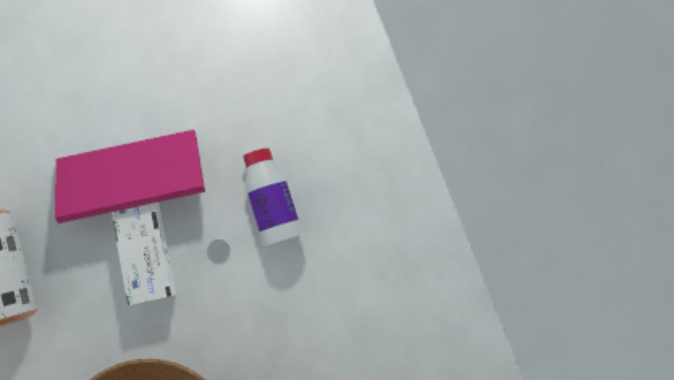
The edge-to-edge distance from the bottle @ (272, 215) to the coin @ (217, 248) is 1.5 inches.
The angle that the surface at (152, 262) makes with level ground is 0°.
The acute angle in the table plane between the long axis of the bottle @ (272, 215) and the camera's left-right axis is 72°.
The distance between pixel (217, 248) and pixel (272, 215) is 3.0 inches.
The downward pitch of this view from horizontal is 82°.
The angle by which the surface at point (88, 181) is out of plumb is 59°.
